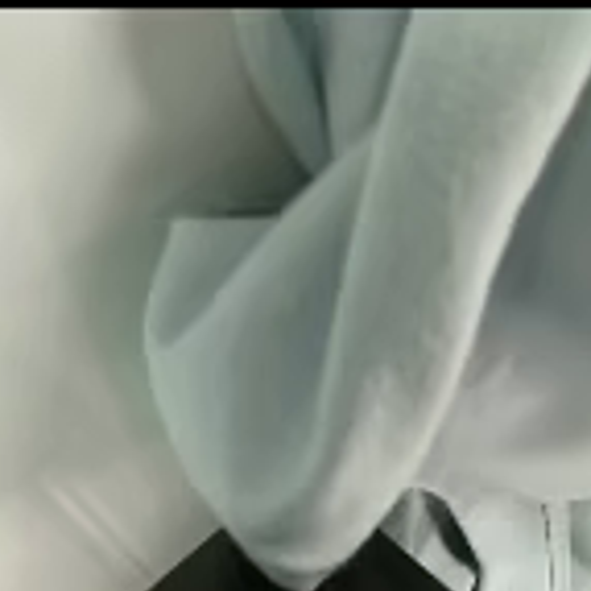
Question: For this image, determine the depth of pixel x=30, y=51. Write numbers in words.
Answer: thirteen centimetres

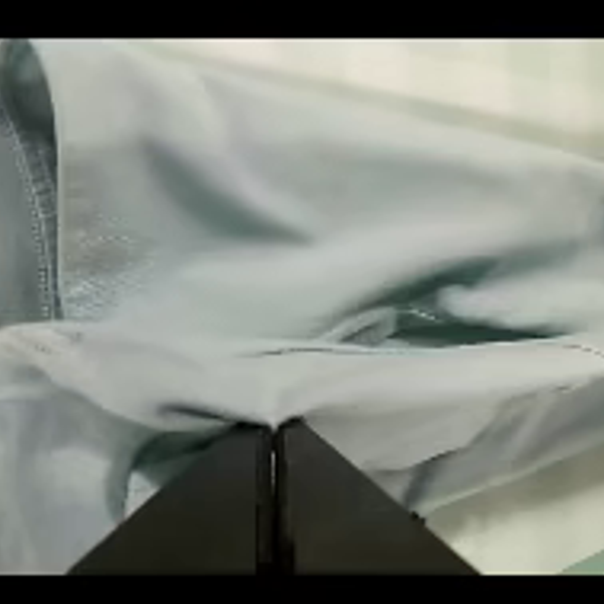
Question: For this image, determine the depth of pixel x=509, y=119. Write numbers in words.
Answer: forty-one centimetres

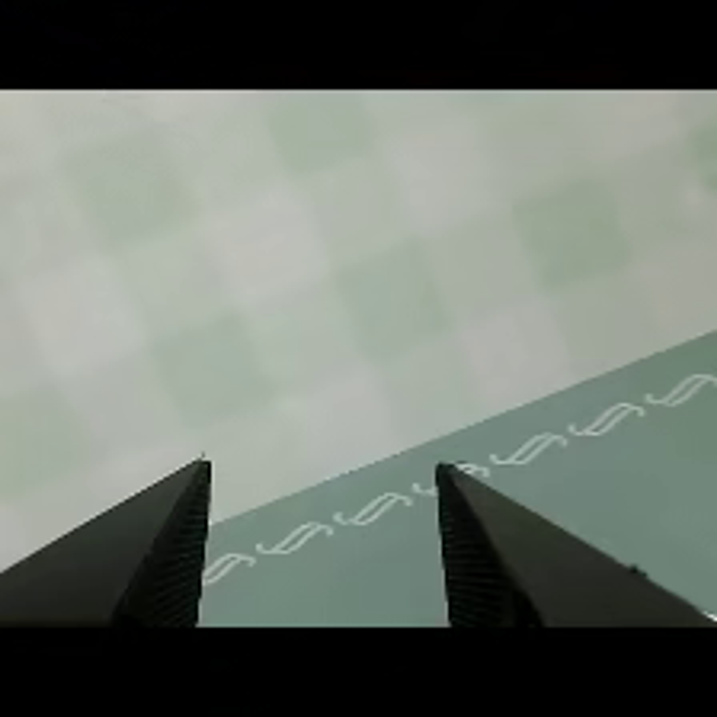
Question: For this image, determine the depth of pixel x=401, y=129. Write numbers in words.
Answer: thirty centimetres

